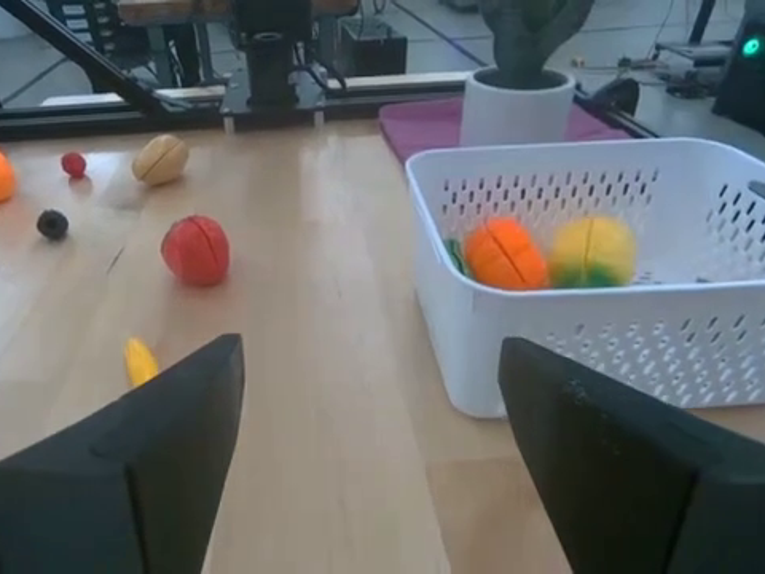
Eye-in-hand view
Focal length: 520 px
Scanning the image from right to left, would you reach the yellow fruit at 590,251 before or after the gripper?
Before
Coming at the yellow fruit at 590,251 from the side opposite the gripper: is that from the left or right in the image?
Right
